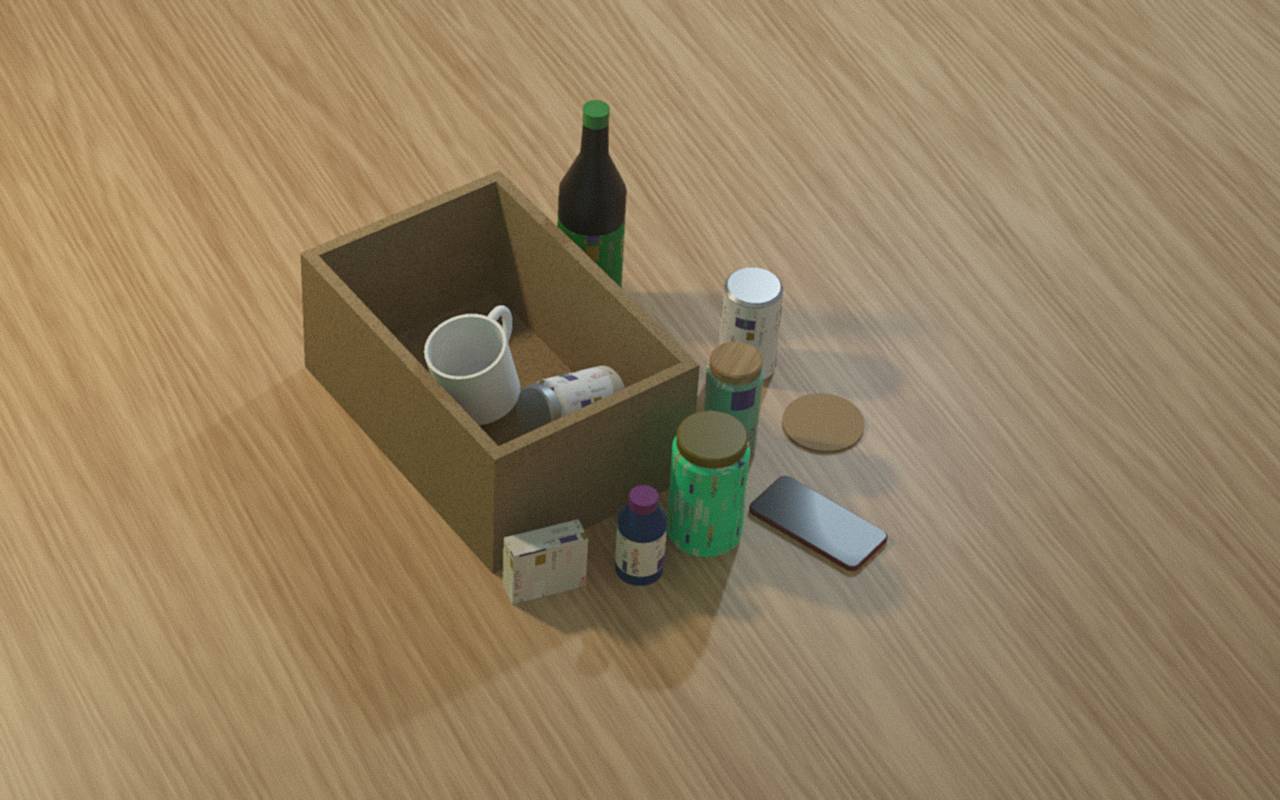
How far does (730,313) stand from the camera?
3537 millimetres

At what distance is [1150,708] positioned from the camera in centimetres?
327.6

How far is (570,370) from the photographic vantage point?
3598 mm

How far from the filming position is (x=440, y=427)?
3336 mm

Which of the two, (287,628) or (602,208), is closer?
(287,628)

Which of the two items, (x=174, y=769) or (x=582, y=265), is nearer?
(x=174, y=769)

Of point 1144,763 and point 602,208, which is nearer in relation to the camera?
point 1144,763

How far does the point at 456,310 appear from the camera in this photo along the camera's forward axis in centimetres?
366.1

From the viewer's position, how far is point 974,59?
404.9 cm

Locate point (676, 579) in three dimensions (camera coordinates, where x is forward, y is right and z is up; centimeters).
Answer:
(337.7, 3.9, -19.0)

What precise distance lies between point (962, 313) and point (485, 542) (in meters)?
0.685

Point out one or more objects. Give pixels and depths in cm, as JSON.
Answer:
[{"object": "mug", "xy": [475, 364], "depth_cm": 342.3}, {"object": "bottle", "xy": [641, 538], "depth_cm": 331.7}]

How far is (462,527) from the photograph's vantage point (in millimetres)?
3390

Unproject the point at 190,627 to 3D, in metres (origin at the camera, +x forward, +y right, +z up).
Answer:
(3.298, -0.464, -0.235)

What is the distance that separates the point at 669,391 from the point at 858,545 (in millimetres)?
265

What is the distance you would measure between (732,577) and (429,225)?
53.2 cm

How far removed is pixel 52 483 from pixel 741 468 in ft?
2.451

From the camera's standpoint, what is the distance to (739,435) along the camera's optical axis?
130.94 inches
